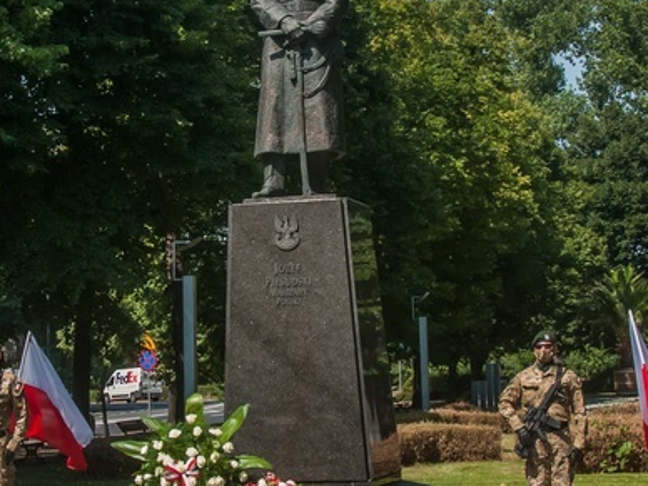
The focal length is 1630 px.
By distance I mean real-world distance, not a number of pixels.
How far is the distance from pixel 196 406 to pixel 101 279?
15.9 metres

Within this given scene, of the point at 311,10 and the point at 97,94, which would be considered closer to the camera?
the point at 311,10

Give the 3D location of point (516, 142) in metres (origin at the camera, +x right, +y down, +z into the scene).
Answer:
(7.45, -3.88, 63.19)

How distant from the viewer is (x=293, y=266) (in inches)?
598

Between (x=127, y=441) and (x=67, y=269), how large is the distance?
1537cm

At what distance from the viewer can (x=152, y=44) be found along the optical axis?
99.0 feet

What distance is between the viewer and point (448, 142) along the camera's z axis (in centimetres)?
5407

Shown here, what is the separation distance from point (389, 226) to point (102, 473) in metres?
16.9

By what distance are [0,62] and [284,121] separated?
12.9 m

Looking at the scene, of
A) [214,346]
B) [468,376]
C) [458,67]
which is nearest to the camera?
[214,346]

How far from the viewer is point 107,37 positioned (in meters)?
29.0

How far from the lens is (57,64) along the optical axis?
26156 mm

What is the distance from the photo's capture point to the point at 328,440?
48.9 feet

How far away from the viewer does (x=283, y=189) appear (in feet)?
52.1

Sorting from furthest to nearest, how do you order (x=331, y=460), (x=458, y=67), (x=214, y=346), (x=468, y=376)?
1. (x=468, y=376)
2. (x=458, y=67)
3. (x=214, y=346)
4. (x=331, y=460)

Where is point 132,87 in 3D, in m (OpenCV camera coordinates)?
(-3.55, -2.89, 30.13)

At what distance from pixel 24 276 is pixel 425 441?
795 centimetres

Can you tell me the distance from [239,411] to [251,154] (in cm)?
1734

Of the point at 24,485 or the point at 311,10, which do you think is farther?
the point at 24,485

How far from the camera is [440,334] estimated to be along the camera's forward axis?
56475 mm

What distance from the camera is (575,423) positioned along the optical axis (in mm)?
14941

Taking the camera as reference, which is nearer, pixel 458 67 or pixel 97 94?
pixel 97 94

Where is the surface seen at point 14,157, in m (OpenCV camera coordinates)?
(-5.45, -1.50, 28.48)
